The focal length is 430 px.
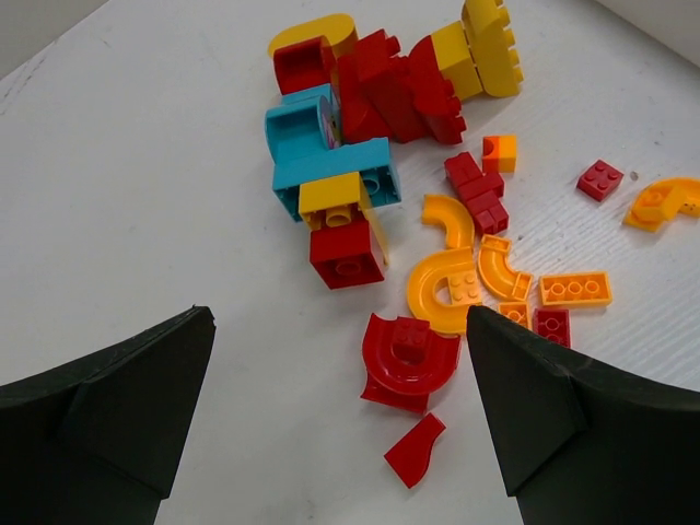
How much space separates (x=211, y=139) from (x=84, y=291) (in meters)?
0.150

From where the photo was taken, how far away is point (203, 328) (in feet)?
0.475

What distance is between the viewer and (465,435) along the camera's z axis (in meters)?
0.212

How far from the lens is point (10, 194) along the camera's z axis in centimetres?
38.4

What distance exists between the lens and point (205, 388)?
261mm

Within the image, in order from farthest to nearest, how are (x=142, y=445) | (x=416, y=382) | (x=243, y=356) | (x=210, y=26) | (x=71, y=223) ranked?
(x=210, y=26) > (x=71, y=223) > (x=243, y=356) > (x=416, y=382) > (x=142, y=445)

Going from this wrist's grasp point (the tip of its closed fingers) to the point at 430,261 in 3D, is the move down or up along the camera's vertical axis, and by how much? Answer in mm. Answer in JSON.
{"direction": "up", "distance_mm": 20}

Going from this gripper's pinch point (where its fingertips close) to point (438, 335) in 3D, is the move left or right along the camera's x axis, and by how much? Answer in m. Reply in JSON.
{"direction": "right", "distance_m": 0.050}

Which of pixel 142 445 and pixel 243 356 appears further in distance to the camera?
pixel 243 356

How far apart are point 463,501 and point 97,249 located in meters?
0.307

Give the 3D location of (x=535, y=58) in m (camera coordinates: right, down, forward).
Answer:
(0.120, -0.139, 0.280)

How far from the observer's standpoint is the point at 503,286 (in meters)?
0.228

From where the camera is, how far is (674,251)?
0.216 metres

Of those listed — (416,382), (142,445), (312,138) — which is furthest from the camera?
(312,138)

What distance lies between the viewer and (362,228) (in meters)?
0.213

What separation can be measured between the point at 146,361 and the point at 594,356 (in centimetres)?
20.0

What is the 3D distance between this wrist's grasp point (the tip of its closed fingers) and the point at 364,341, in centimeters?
7.6

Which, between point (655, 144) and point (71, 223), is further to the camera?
point (71, 223)

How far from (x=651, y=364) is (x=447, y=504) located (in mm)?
118

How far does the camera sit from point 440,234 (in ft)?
0.834

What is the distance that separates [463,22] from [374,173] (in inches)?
4.51

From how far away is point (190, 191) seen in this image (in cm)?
32.3

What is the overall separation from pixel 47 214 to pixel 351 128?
284 millimetres

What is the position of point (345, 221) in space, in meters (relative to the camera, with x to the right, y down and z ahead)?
(-0.004, -0.024, 0.218)

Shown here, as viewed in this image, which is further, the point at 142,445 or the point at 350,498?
the point at 350,498

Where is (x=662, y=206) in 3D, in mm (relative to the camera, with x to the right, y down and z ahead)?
(153, -31, 209)

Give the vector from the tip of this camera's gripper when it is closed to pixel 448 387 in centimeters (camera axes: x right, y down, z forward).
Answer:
(5.6, 4.6, 7.3)
